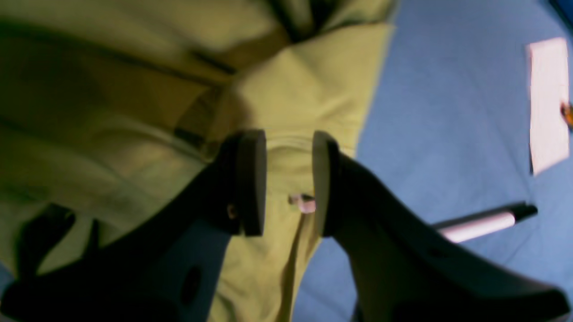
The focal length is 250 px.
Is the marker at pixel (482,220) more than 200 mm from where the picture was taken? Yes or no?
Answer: yes
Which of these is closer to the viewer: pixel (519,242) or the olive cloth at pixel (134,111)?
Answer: the olive cloth at pixel (134,111)
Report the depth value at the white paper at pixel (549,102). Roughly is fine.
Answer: 252 mm
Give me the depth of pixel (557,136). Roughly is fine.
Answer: 268 mm
